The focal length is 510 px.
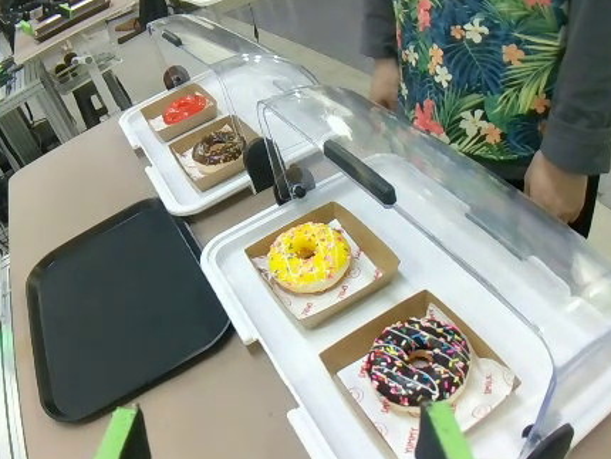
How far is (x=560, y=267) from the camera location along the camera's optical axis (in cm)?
32.2

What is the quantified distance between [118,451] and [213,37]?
27.95 inches

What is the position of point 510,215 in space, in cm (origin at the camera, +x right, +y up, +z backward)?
(15.8, 1.2, -37.3)

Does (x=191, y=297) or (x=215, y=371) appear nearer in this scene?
(x=215, y=371)

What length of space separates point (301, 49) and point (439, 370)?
10.257 ft

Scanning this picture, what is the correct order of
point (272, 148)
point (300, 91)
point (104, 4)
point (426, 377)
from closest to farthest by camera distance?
1. point (426, 377)
2. point (300, 91)
3. point (272, 148)
4. point (104, 4)

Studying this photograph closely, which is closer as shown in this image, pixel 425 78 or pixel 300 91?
pixel 300 91

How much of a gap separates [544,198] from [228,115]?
1.787 ft

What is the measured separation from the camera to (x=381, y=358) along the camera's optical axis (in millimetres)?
442

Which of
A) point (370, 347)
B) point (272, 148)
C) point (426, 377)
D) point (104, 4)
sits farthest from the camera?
point (104, 4)

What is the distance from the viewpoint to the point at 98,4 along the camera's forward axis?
175.9 centimetres

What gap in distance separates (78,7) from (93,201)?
1311mm

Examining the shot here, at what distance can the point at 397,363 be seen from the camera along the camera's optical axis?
43.5 cm

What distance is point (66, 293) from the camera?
2.239ft

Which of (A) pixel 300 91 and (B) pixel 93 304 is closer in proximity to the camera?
(A) pixel 300 91

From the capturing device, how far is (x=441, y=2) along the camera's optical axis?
59.6cm

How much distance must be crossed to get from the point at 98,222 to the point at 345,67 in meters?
2.381

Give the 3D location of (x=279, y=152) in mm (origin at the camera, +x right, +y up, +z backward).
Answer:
(-33, 98, -648)

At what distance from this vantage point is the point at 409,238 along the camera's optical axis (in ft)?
1.956

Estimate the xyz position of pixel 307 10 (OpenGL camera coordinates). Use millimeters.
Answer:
(40, 1750, -3859)

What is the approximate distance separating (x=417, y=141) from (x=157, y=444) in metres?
0.391

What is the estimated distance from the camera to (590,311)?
298 mm

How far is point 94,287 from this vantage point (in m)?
0.675
